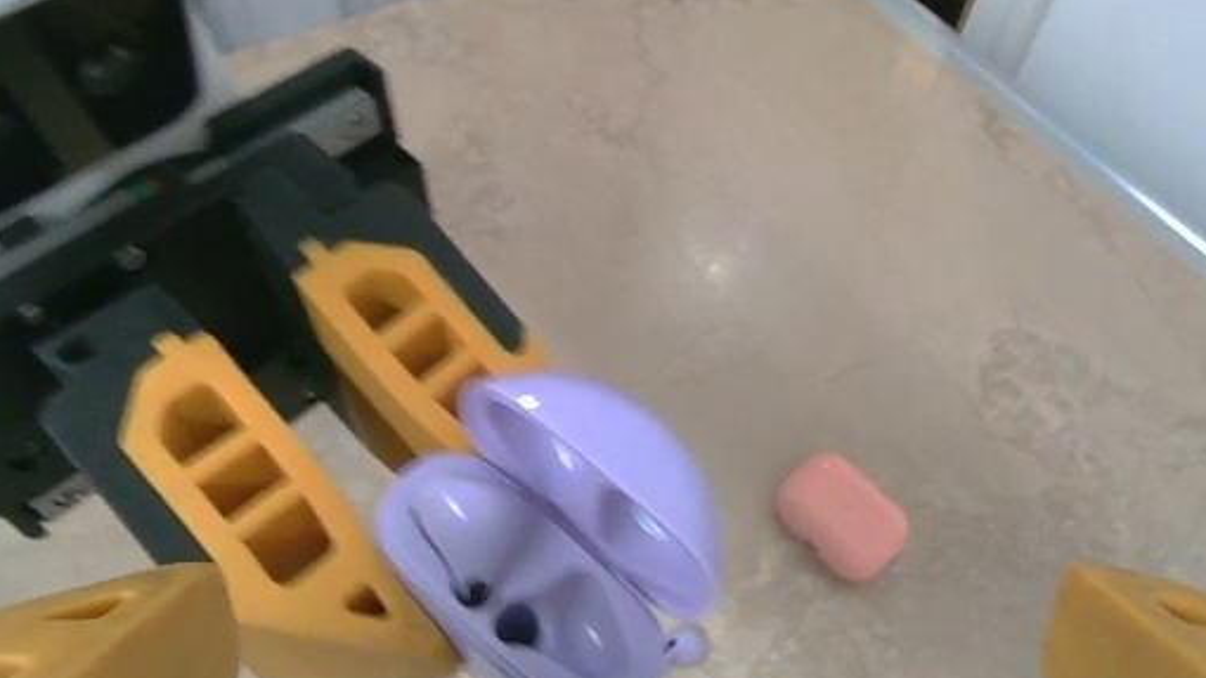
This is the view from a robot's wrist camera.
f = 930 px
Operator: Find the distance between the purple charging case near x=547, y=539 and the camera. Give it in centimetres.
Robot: 13.6 centimetres
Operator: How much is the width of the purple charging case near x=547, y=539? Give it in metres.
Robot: 0.044 metres
